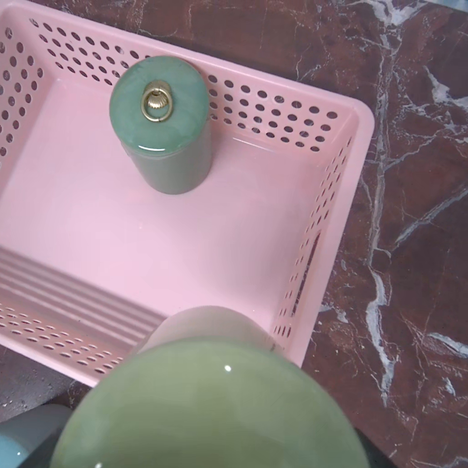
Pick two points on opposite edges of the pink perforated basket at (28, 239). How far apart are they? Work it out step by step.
True size ≈ 25.4 cm
Edges: (65, 373), (164, 43)
Apparent size = √((164 - 65)² + (373 - 43)²) = 345 px
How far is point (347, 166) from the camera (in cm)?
22.6
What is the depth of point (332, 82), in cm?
32.8
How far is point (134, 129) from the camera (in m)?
0.235
